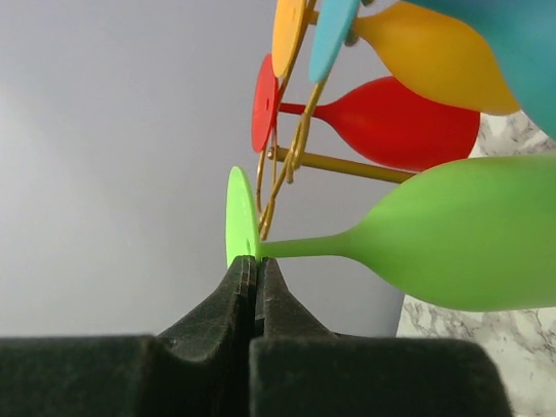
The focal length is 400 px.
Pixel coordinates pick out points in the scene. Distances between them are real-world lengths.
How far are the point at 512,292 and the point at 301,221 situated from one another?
2.006ft

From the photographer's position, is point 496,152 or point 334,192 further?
point 334,192

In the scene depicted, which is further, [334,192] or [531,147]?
[334,192]

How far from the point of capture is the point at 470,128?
314mm

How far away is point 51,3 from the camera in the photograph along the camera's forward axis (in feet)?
2.22

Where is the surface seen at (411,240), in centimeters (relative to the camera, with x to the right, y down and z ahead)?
(4.9, 1.2, 14.7)

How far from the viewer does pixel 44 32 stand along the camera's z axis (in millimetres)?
679

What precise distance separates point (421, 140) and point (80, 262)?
0.62m

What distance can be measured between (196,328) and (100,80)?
0.72m

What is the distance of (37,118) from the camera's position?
683mm

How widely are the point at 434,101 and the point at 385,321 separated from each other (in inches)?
22.51

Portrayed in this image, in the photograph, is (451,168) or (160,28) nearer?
(451,168)

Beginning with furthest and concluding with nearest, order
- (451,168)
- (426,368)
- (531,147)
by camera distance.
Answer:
(531,147) > (451,168) > (426,368)

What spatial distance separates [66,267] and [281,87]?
594 millimetres

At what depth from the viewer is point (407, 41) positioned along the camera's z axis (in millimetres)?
248

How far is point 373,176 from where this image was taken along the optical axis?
29.6cm

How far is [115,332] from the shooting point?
2.356 ft

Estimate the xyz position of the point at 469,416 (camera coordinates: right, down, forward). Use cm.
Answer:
(1.4, 1.5, 2.9)

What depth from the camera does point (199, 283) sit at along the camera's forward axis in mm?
734

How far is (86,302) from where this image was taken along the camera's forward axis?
0.71 meters

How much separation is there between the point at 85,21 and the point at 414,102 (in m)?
0.63

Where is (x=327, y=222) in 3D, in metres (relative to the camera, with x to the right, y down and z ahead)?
(0.093, 0.027, 0.762)

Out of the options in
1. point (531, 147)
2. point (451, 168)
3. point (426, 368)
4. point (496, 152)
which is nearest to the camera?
point (426, 368)
